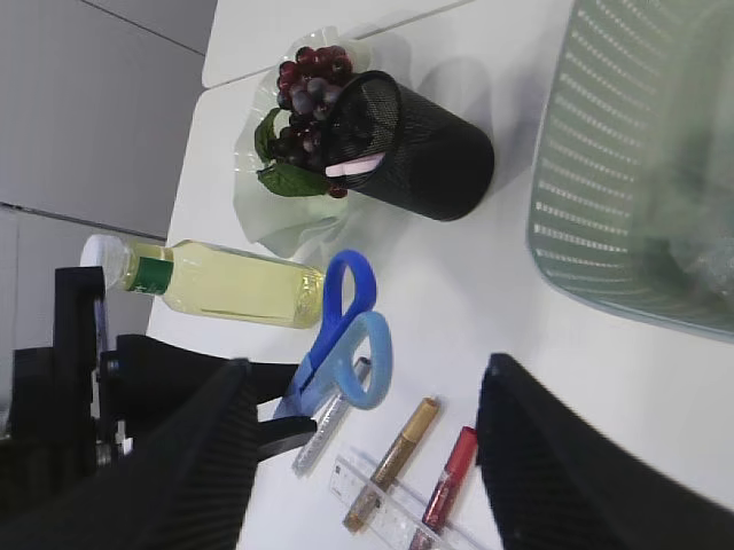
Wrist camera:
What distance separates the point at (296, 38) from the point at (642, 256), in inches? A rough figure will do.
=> 20 inches.
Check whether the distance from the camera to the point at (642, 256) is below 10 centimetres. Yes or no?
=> No.
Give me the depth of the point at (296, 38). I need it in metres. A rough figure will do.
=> 0.68 metres.
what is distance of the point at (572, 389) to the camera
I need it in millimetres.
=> 337 millimetres.
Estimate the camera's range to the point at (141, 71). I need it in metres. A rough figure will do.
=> 1.11 metres.
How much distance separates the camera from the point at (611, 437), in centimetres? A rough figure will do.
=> 32 centimetres.
